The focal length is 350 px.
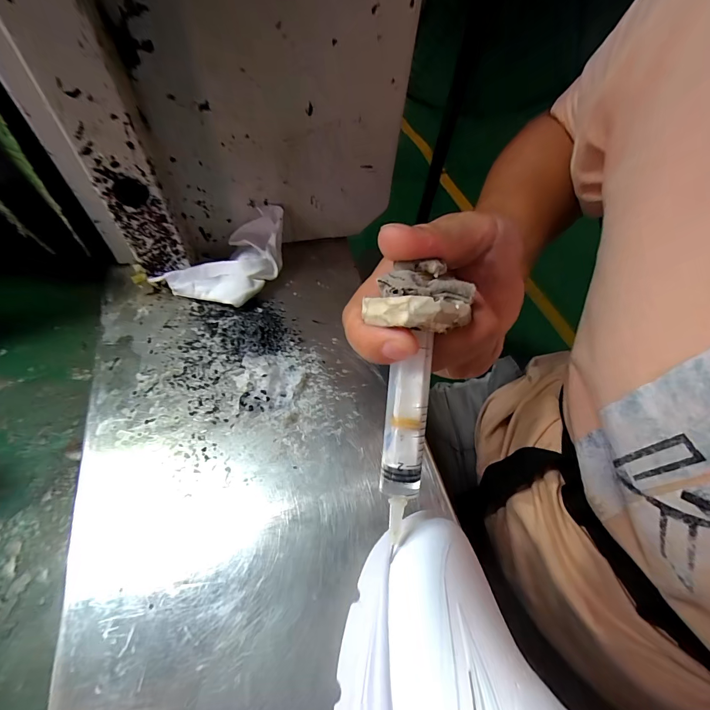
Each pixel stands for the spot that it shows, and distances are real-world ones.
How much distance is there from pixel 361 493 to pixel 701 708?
264mm

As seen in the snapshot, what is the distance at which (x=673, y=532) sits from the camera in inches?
7.06

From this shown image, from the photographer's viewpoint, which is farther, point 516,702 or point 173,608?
point 173,608

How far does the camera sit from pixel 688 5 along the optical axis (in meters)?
0.17

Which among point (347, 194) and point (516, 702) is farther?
point (347, 194)

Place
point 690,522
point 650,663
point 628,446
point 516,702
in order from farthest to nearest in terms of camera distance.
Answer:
point 650,663 → point 628,446 → point 690,522 → point 516,702

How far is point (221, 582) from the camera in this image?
0.21 meters

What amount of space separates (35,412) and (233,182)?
248 mm

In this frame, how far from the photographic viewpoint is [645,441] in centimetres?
18.4

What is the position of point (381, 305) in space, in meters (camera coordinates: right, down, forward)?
(0.010, -0.018, 0.126)

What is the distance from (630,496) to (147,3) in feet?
1.30

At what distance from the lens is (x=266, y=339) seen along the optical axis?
29.8 cm

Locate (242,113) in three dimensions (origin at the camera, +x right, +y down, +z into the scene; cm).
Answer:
(-8.4, -17.9, 26.0)

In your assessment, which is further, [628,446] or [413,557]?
[628,446]

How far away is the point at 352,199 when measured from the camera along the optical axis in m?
0.35

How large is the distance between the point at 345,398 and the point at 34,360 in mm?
276

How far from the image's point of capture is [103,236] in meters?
0.31

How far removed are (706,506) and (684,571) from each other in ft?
0.14

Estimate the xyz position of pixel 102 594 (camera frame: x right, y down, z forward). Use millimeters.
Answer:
(-143, 136, 199)

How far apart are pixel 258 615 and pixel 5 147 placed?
1.144 feet

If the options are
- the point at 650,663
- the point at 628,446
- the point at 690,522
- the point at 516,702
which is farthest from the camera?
the point at 650,663

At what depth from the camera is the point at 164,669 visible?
0.604ft

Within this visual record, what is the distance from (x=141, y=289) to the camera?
32.2 centimetres
